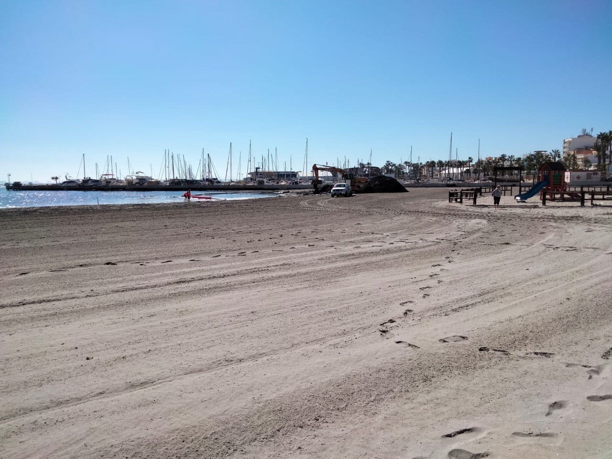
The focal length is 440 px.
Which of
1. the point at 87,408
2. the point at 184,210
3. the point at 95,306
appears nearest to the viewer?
the point at 87,408

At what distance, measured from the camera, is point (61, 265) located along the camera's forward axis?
9797 mm

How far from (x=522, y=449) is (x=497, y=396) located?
746 millimetres

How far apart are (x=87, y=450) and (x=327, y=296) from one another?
438 centimetres

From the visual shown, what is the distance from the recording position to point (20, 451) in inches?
125

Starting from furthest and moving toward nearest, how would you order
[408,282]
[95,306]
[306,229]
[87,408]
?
[306,229] → [408,282] → [95,306] → [87,408]

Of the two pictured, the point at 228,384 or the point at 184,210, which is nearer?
the point at 228,384

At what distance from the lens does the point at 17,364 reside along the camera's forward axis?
4.56 meters

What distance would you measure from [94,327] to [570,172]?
8191 cm

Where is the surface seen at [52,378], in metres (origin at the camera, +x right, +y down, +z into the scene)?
(-2.43, 1.43, 4.26)

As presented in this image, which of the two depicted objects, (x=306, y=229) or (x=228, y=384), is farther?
(x=306, y=229)

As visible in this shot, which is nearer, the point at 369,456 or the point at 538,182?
the point at 369,456

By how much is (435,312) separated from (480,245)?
6756 millimetres

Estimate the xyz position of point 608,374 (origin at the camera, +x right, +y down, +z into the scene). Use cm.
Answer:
(289, 138, 426)

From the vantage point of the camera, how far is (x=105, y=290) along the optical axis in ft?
24.6

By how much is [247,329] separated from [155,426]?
2.20 meters

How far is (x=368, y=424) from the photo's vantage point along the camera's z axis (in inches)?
137

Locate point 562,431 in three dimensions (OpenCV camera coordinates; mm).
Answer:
(1954, 1535, 3389)

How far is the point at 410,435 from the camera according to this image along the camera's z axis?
335 centimetres

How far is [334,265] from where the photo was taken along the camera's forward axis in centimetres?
970

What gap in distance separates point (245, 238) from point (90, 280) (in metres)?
6.37

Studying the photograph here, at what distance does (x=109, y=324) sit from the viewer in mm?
5742

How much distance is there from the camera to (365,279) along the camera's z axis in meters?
8.30
